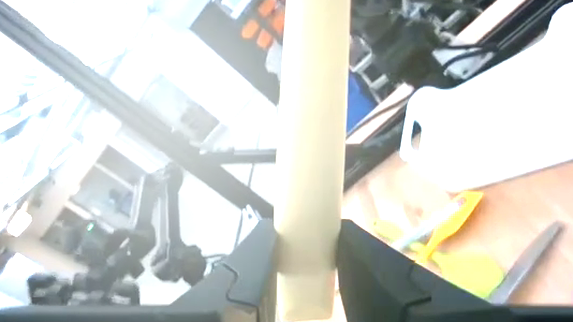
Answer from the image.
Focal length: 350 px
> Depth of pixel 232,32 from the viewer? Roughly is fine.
About 151 inches
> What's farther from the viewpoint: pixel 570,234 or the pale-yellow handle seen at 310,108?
Pixel 570,234
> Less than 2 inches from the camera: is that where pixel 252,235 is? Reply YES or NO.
NO
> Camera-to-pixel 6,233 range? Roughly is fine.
About 162 inches
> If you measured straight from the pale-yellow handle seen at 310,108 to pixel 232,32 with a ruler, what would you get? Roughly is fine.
About 159 inches
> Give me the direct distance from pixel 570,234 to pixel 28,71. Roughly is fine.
About 190 inches
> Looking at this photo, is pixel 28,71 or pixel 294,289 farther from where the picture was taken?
Pixel 28,71
